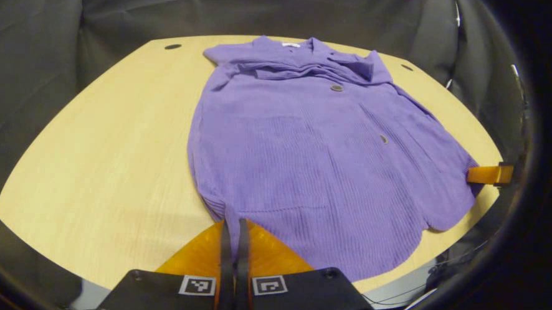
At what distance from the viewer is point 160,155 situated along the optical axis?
208 mm

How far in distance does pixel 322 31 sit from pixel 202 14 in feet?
1.602

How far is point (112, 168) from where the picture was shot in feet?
0.590

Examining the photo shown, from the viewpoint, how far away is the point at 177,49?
1.578 ft

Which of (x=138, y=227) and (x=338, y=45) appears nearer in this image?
(x=138, y=227)

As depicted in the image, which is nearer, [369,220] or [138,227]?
[138,227]

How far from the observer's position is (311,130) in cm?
26.5

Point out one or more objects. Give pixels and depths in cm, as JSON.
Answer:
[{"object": "wooden table", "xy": [109, 154], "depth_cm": 19.2}, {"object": "purple garment", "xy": [315, 154], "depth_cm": 23.6}]

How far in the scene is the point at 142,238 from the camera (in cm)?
13.8

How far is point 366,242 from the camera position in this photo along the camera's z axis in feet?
0.529

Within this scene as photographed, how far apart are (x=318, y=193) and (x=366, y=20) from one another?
34.20 inches

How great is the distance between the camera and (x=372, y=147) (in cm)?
25.5

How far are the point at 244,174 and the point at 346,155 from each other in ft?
0.416

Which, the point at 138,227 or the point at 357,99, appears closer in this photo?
the point at 138,227

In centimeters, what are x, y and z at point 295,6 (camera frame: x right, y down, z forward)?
(11.2, -62.5, 55.5)

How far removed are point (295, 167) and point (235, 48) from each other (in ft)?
1.351

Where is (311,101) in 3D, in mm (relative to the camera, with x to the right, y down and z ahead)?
(62, -97, 315)

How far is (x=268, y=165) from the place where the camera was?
21.5 centimetres
